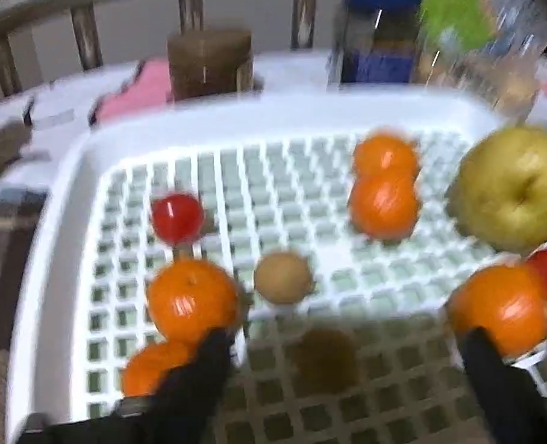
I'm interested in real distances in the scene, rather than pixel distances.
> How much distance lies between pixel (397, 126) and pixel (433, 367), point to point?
187 mm
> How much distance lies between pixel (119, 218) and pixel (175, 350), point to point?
114 mm
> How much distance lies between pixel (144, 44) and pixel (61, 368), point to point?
408 mm
